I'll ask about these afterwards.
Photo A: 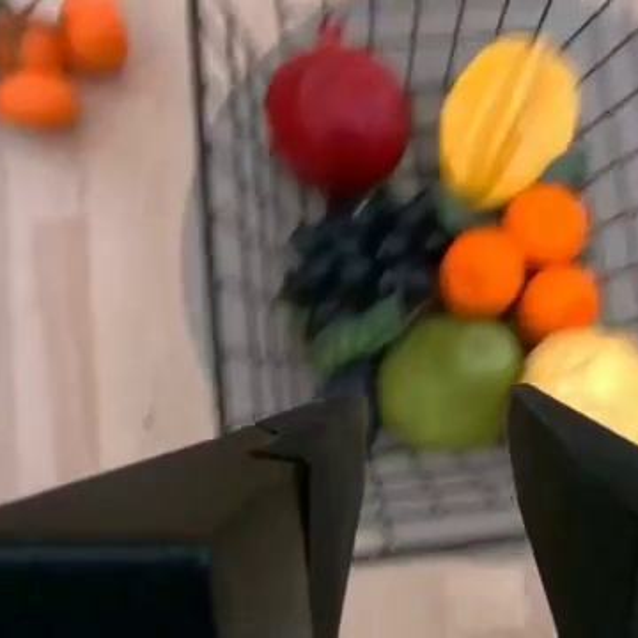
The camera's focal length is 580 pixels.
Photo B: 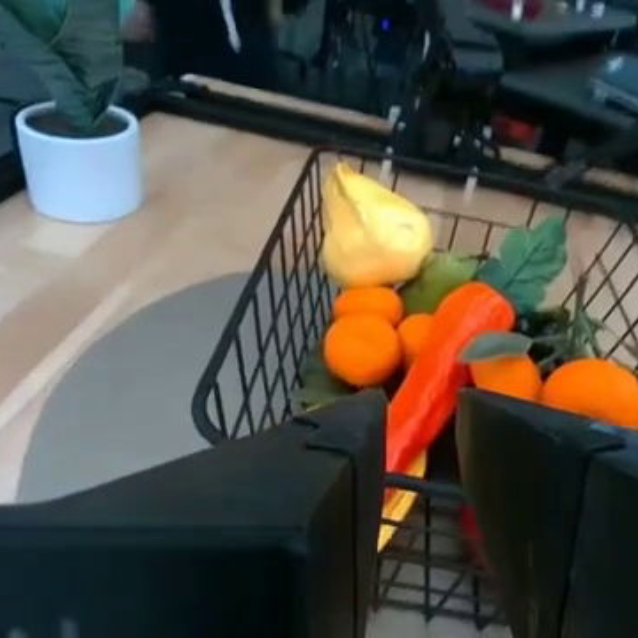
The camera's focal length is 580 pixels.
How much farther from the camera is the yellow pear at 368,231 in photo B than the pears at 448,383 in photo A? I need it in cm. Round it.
7
